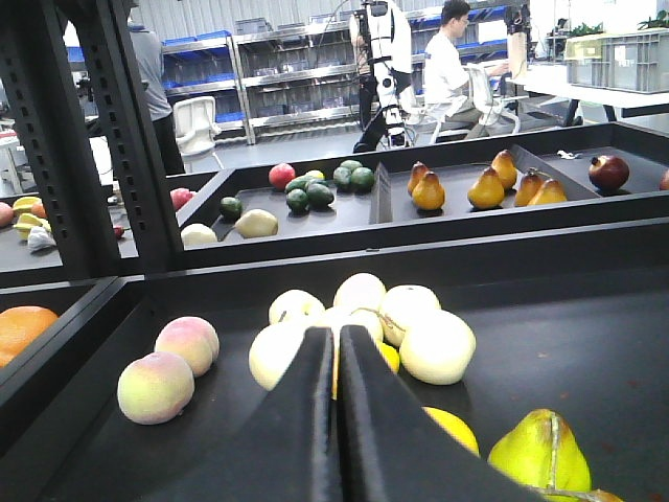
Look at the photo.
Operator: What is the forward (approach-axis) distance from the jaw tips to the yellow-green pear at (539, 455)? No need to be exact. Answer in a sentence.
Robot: Along the tool axis, the yellow-green pear at (539, 455) sits beyond the tool tip by 196 mm.
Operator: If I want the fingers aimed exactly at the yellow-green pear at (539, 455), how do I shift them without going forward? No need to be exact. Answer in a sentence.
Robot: For the TCP to aim directly at the yellow-green pear at (539, 455), the required in-plane correction is 154 mm to the right and 218 mm down.
